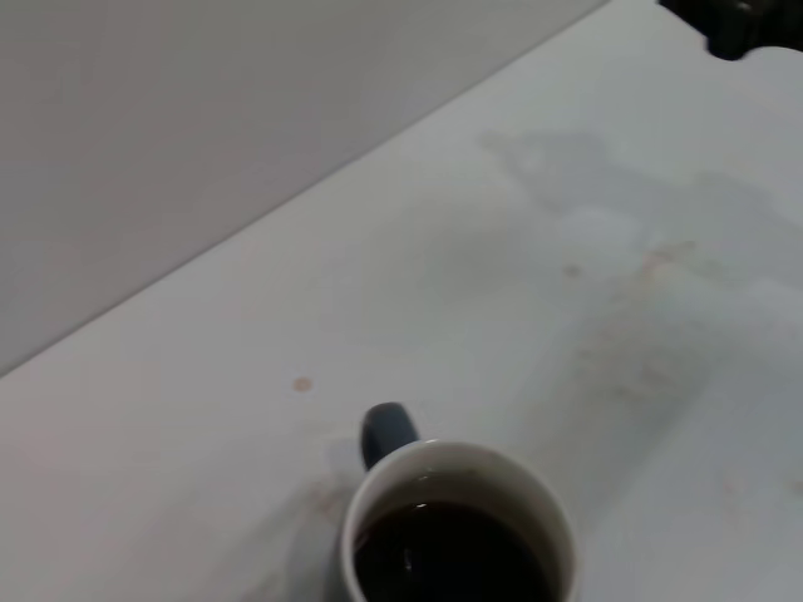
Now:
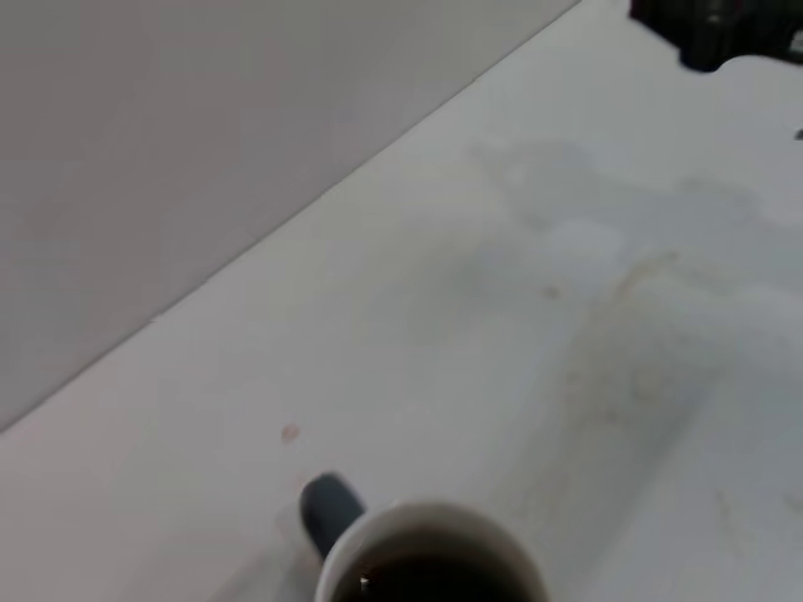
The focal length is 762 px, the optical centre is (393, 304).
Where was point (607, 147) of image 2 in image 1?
[633, 139]
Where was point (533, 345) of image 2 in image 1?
[547, 321]
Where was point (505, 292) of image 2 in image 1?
[522, 269]
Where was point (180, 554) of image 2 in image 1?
[189, 490]
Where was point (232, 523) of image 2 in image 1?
[242, 465]
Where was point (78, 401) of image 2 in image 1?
[99, 339]
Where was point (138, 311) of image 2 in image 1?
[163, 258]
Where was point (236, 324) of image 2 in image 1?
[257, 278]
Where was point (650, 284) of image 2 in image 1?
[666, 272]
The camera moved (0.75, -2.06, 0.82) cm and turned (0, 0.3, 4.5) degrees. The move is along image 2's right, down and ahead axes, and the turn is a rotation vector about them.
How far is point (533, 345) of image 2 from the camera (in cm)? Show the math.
Same point in image 1: (547, 321)
Lens distortion: small
Corrected for the turn = (547, 321) rotated by (0, -0.3, -4.5) degrees = (544, 309)
Shift in y = 309 − 345 = -36 px
Pixels from centre = 309 − 304 = 5 px
Depth = (focal length × move down − pixels from centre × move ahead) / shift = (762 × (-2.06) − 5 × 0.82) / (-36) = (-1569.72 − 4.1) / (-36) = -1573.82 / (-36) = 43.7 cm
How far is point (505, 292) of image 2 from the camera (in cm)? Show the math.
Same point in image 1: (522, 269)
Lens distortion: small
Corrected for the turn = (522, 269) rotated by (0, -0.3, -4.5) degrees = (515, 259)
Shift in y = 259 − 292 = -33 px
Pixels from centre = 259 − 304 = -45 px
Depth = (focal length × move down − pixels from centre × move ahead) / shift = (762 × (-2.06) − (-45) × 0.82) / (-33) = (-1569.72 − (-36.9)) / (-33) = -1532.82 / (-33) = 46.4 cm
